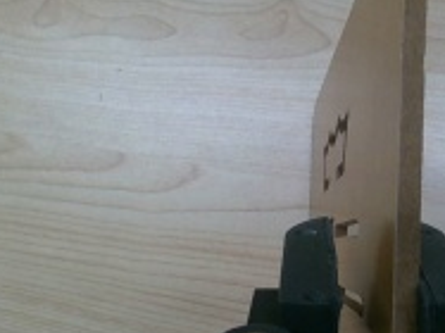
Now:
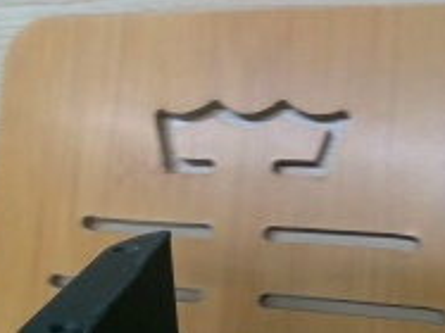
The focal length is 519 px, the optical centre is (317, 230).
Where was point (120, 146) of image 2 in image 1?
[299, 162]
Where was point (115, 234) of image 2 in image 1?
[298, 216]
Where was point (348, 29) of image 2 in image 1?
[443, 103]
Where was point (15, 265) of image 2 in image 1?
[229, 234]
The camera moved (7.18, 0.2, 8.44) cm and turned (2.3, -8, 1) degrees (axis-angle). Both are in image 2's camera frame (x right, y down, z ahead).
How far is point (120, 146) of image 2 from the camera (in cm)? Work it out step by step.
Match in image 1: (299, 162)
Lens distortion: small
Without the rotation = (299, 162) rotated by (-2.3, 8, -1) degrees = (371, 183)
Disparity in x = 371 - 120 = 251 px
Pixels from centre = 371 - 317 = 54 px
Depth = (focal length * move right - pixels from centre * move ahead) / disparity = (519 * 7.18 - 54 * 8.44) / 251 = (3726.42 - 455.76) / 251 = 3270.66 / 251 = 13.0 cm
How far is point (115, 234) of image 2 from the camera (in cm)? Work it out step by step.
Match in image 1: (298, 216)
Lens distortion: small
Without the rotation = (298, 216) rotated by (-2.3, 8, -1) degrees = (371, 237)
Disparity in x = 371 - 115 = 256 px
Pixels from centre = 371 - 317 = 54 px
Depth = (focal length * move right - pixels from centre * move ahead) / disparity = (519 * 7.18 - 54 * 8.44) / 256 = (3726.42 - 455.76) / 256 = 3270.66 / 256 = 12.8 cm
